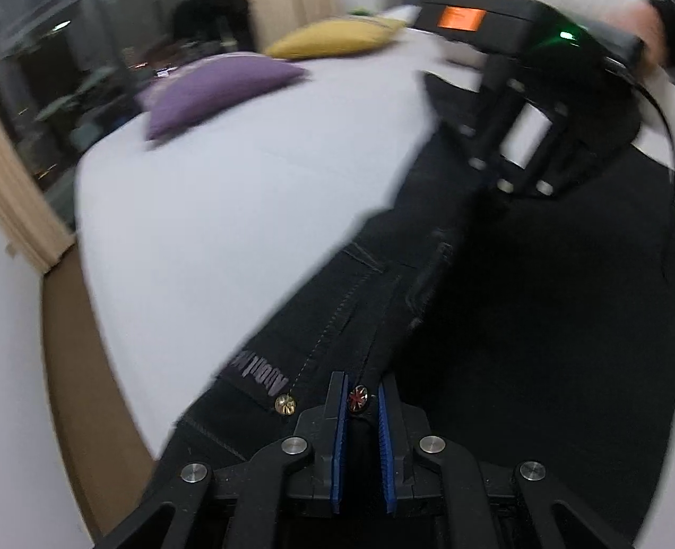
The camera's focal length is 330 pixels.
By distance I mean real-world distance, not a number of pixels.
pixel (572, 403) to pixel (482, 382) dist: 7 centimetres.
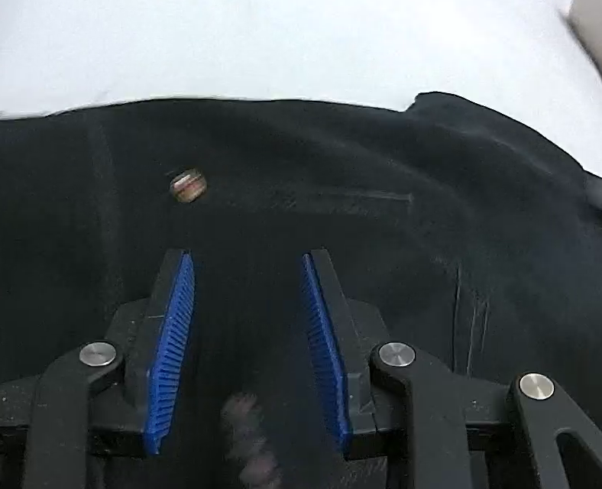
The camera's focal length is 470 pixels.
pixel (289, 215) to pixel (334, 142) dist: 5 centimetres.
